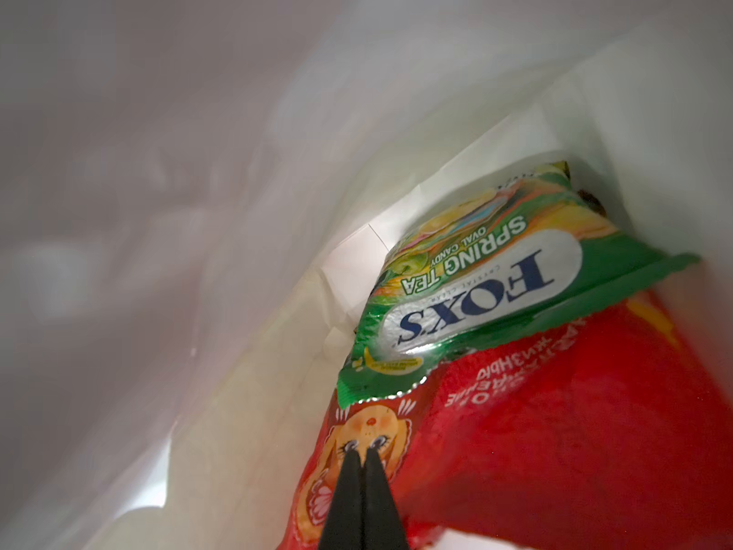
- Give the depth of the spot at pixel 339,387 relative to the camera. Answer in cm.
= 16.6
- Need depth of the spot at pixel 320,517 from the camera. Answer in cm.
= 13.8
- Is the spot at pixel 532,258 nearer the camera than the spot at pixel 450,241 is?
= Yes
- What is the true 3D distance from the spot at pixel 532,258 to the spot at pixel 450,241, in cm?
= 4.1
